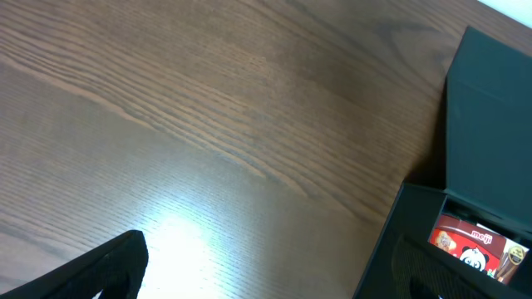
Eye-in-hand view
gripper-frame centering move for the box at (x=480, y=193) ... 242 mm to the right, then 106 mm down.
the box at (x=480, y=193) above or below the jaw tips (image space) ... Above.
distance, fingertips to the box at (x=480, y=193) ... 320 mm.
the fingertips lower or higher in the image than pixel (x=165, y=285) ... Higher.
